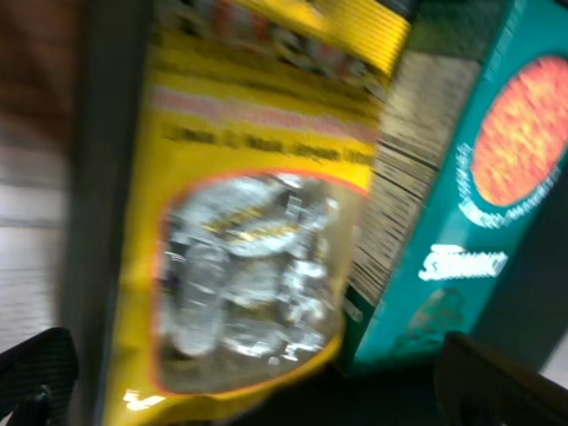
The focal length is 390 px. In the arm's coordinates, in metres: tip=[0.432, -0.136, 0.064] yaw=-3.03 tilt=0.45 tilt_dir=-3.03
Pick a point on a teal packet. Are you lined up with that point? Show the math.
Teal packet: at (511, 64)
Where the gripper would land: (169, 221)
Error right in the image ≈ 0.115 m
Error up in the image ≈ 0.061 m
Image right, in the arm's axes = (cos(yaw), sin(yaw)) = (cos(-3.03), sin(-3.03)) = (-0.994, -0.111)
Image up, in the arm's axes = (-sin(yaw), cos(yaw)) = (0.111, -0.994)
Move = error right × image right + error up × image up = 0.115 × (-0.994, -0.111) + 0.061 × (0.111, -0.994) = (-0.108, -0.073) m
New position = tip + move = (0.432, -0.136) + (-0.108, -0.073) = (0.324, -0.209) m
Length of the move = √((-0.108)² + (-0.073)²) = 0.130 m
Lined up (within 0.02 m)? 0.130 ≥ 0.02, so no
